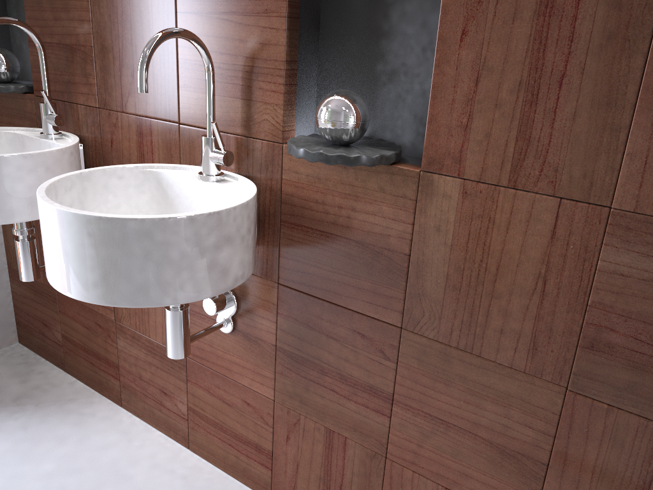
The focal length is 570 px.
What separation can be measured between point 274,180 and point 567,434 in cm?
74

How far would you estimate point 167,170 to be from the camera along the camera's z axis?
1302 mm

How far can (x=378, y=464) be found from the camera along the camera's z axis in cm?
125

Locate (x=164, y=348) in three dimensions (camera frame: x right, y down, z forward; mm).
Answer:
(-462, 295, 1610)

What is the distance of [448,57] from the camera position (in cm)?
93

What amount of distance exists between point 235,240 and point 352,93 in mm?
348

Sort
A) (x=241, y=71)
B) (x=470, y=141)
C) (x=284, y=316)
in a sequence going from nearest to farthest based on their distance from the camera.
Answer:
(x=470, y=141)
(x=241, y=71)
(x=284, y=316)

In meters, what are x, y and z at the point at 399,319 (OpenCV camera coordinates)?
(0.14, 0.15, 1.12)

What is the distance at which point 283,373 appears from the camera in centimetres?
135

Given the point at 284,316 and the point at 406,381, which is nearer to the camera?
the point at 406,381

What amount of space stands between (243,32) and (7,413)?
1.41 meters

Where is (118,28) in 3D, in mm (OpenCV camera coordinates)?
(-506, -528, 1380)

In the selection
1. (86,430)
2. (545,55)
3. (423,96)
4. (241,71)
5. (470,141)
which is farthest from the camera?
(86,430)

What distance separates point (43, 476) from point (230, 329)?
2.27 feet

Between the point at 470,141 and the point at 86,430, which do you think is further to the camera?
the point at 86,430

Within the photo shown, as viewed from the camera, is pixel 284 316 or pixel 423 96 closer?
pixel 423 96

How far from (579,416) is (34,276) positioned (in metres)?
1.44

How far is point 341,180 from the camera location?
1.11 m

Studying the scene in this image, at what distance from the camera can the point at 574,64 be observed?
82 centimetres

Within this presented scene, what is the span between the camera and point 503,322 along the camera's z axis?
991mm

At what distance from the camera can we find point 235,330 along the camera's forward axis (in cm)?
141

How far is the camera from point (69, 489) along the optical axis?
1.50m

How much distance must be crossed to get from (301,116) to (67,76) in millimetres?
764
